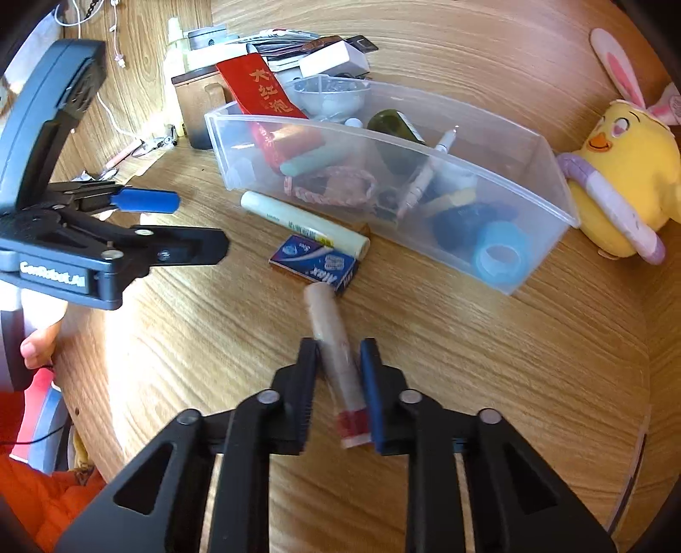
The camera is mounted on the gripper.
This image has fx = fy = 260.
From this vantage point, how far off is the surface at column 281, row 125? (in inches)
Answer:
about 5.5 inches
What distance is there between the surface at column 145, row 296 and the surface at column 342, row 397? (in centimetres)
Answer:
about 15.0 centimetres
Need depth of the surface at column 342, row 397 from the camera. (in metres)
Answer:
about 0.102 metres
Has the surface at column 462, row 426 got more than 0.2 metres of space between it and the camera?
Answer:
nope
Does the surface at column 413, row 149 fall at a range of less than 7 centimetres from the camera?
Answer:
nope
